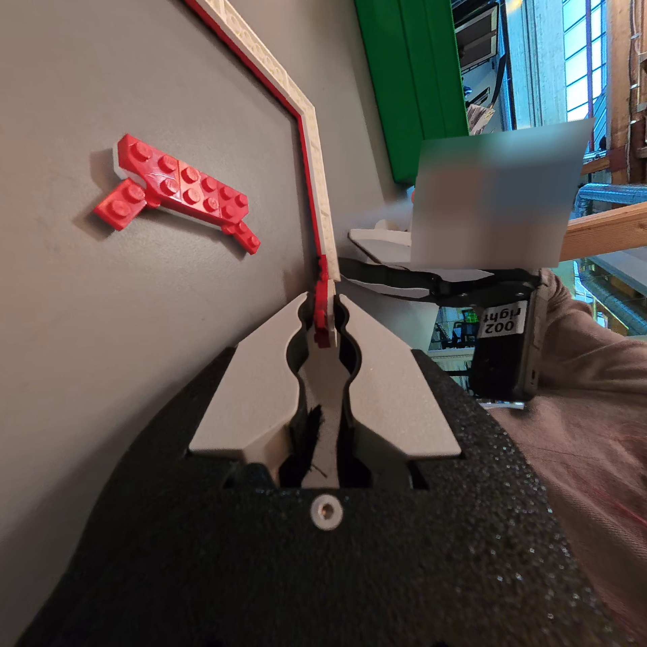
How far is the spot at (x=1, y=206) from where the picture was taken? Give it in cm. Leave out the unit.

6.6

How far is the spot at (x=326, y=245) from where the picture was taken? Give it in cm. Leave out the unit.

17.4

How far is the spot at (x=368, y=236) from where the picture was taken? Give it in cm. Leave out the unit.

15.6

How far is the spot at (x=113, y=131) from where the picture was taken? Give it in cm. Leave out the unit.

8.8

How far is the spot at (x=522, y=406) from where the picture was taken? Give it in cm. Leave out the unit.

36.0

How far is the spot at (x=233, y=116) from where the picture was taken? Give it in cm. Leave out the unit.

13.6

